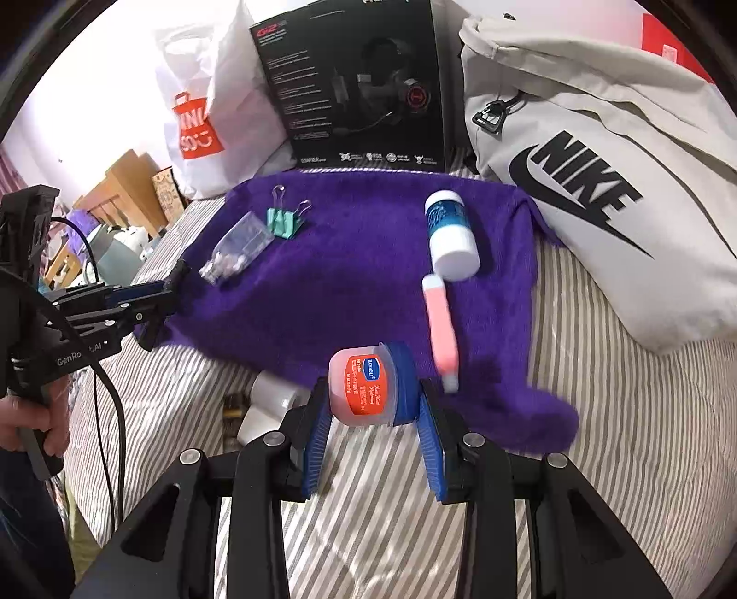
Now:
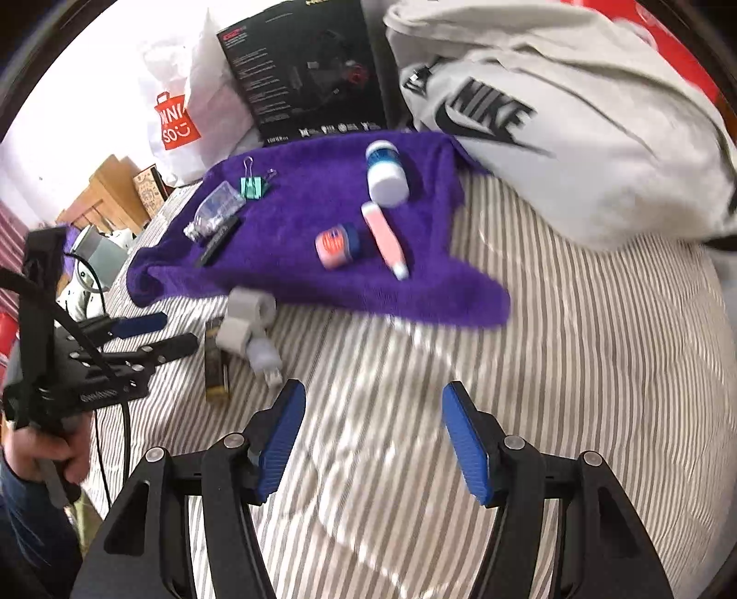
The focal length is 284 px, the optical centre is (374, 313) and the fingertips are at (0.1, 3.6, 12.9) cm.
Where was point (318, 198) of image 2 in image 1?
[363, 247]
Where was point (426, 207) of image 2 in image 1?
[498, 285]
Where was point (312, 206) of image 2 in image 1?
[355, 258]
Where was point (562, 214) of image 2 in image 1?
[640, 317]
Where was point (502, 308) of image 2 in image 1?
[570, 432]
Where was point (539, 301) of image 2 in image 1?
[603, 417]
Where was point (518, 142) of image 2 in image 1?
[613, 227]
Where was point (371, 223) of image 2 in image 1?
[429, 302]
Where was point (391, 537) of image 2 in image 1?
out of view
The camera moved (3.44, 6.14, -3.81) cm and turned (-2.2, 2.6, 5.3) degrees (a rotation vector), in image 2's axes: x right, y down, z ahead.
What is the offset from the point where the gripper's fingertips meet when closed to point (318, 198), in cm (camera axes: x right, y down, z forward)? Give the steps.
Match in image 1: (363, 247)
Lens distortion: too large to triangulate
Estimated depth ≈ 28.4 cm
Right of the camera ≈ -6.0 cm
Down from the camera ≈ -12.4 cm
Offset = (right, down, depth) - fingertips = (-6.0, -12.4, 28.4) - (0.1, 3.6, 12.9) = (-6.1, -16.0, 15.5) cm
Would closing now pinch that exact spot? no
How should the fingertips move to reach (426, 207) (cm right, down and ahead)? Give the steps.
Match in image 1: (498, 285)
Lens distortion: too large to triangulate
Estimated depth ≈ 24.4 cm
Right of the camera ≈ 4.8 cm
Down from the camera ≈ -9.8 cm
Offset = (right, down, depth) - fingertips = (4.8, -9.8, 24.4) - (0.1, 3.6, 12.9) = (4.7, -13.4, 11.5) cm
Would closing now pinch that exact spot? no
